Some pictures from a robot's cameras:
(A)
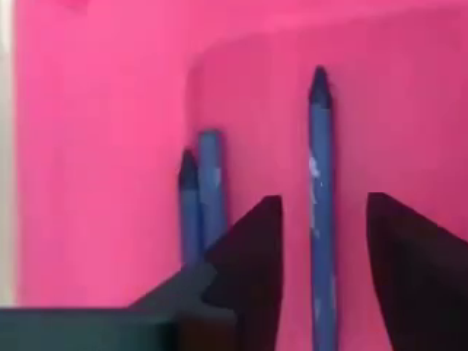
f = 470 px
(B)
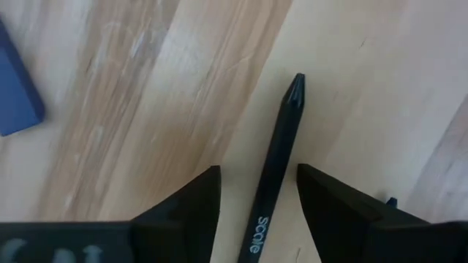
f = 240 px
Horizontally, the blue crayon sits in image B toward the left.
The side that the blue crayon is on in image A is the right.
